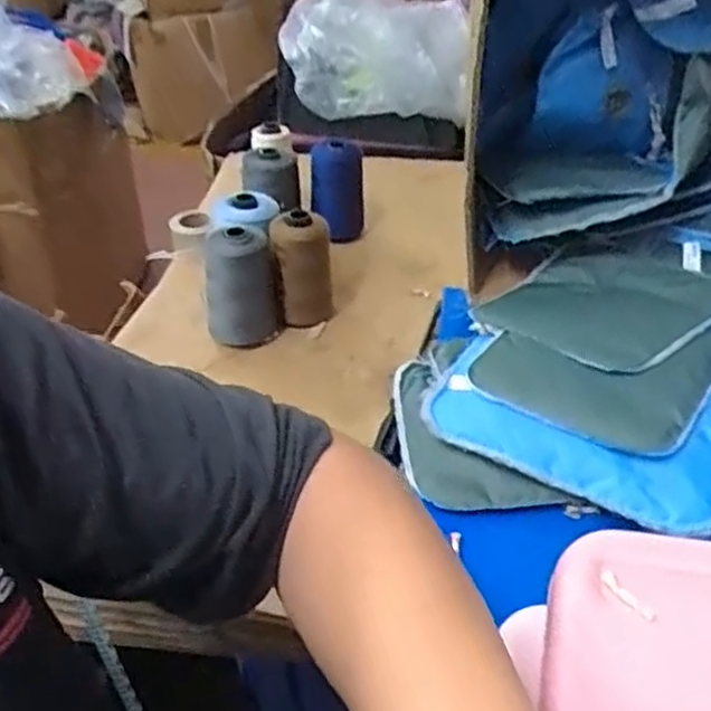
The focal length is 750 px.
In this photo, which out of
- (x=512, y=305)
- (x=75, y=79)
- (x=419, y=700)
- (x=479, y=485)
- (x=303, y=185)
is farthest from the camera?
(x=75, y=79)

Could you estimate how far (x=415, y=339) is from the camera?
763mm

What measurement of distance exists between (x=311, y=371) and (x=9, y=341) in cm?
45.1

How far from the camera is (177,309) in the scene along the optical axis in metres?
0.757

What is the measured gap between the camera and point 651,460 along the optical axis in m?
0.541

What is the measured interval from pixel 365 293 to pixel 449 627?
547 millimetres

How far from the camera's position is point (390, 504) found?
1.100ft

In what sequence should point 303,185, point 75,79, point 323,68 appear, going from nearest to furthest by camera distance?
point 303,185 → point 323,68 → point 75,79

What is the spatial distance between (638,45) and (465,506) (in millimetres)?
505

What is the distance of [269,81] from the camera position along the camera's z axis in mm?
1375

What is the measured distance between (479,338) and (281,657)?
32.1 centimetres

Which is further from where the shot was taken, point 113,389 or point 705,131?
point 705,131

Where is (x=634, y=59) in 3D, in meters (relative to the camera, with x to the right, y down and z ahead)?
(0.285, -0.302, 0.762)

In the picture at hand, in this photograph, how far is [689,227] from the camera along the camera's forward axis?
810mm

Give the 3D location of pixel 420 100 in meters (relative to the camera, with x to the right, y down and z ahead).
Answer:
(0.100, -0.392, 1.146)

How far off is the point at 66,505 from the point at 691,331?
0.564 metres

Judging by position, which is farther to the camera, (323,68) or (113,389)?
(323,68)

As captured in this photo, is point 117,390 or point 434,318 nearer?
point 117,390

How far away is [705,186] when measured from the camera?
31.00 inches

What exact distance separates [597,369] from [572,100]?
1.111ft

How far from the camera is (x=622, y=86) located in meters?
0.774

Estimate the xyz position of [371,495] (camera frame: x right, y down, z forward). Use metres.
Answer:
(0.007, 0.064, 0.338)

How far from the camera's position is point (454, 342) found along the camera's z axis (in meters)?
0.681
